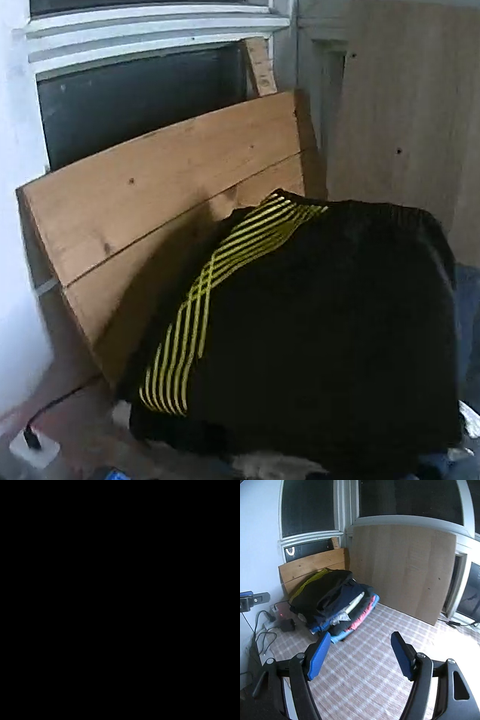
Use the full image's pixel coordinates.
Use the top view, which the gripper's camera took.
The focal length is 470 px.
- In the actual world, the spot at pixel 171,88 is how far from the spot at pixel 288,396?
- 15.1 inches
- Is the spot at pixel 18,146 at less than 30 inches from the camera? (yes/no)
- yes
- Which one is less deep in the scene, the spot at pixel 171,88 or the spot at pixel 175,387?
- the spot at pixel 175,387
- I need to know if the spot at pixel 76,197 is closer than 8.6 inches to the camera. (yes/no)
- no
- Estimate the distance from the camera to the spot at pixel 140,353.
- 13.5 inches
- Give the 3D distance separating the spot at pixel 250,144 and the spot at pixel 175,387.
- 13.2 inches
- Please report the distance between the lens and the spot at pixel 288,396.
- 10.4 inches
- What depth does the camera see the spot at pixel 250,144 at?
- 21.7 inches
